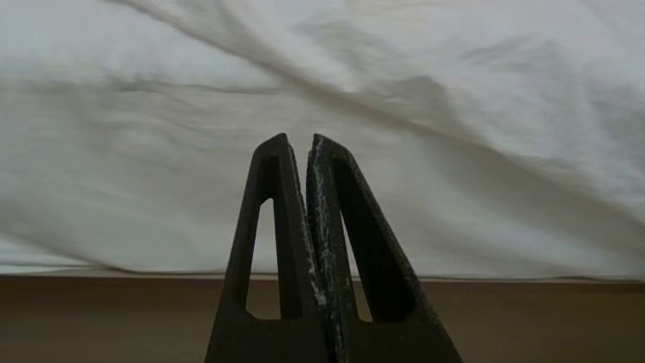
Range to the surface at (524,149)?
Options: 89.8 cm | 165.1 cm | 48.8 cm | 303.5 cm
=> 48.8 cm
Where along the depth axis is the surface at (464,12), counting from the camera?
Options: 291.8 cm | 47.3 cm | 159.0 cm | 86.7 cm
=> 47.3 cm
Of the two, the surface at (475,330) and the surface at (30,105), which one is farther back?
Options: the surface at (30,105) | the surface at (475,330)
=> the surface at (475,330)
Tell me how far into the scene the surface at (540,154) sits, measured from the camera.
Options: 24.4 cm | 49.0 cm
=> 49.0 cm
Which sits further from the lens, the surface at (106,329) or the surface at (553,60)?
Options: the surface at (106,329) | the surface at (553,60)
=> the surface at (106,329)
